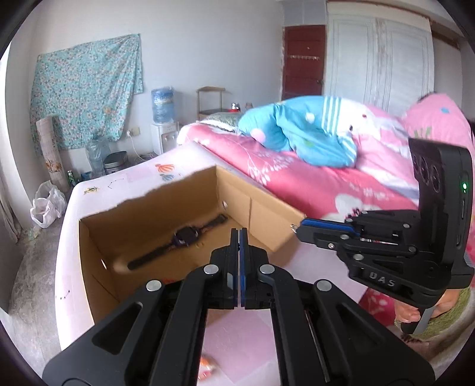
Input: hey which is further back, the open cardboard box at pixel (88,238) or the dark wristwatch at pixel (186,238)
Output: Looks like the dark wristwatch.
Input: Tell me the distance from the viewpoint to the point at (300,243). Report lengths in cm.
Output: Roughly 34.7 cm.
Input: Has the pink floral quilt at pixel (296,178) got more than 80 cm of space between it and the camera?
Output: no
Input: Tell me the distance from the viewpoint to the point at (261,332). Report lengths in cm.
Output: Maybe 20.4 cm.
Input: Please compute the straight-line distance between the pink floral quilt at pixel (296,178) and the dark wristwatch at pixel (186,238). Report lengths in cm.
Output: Around 34.3 cm, point to point.
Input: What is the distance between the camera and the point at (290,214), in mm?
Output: Depth: 271 mm.
